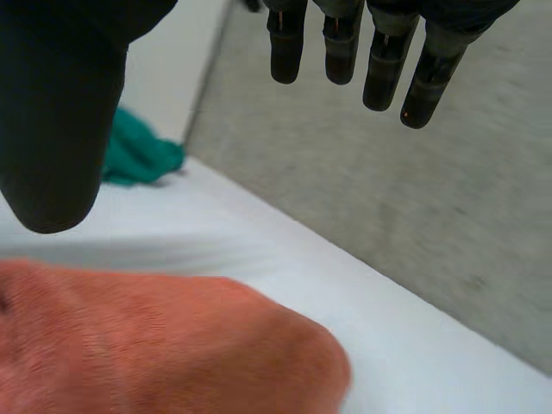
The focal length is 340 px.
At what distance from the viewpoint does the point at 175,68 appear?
2.778 ft

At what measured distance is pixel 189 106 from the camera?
92.0 cm

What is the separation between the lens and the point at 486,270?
547 mm

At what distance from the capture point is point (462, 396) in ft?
1.181

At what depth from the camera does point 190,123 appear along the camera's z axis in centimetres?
94.8

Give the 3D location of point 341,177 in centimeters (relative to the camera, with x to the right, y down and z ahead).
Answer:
(14.1, -5.5, 69.7)

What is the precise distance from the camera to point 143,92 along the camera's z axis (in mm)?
811

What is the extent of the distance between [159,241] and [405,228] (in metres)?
0.434

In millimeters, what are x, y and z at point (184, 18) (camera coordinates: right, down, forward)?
(-213, -445, 809)

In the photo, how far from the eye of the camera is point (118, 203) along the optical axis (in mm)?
481

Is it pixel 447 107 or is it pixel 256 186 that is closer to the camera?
pixel 447 107

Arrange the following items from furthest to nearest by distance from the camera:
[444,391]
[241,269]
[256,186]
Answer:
[256,186] > [241,269] > [444,391]

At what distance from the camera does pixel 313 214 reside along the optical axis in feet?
2.410

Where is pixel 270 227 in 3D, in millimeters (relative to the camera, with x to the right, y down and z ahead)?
(-5, 43, 642)

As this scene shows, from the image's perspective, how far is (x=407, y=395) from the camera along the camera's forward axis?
0.324 m

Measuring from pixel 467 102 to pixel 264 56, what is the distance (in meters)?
0.465

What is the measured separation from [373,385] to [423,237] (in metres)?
0.351

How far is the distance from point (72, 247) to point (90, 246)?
0.018 meters

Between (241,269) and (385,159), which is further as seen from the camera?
(385,159)

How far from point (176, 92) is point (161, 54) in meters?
0.098

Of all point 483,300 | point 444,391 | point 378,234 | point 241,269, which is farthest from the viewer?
point 378,234

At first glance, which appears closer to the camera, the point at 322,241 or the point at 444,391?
the point at 444,391

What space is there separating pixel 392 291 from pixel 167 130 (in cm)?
67.8
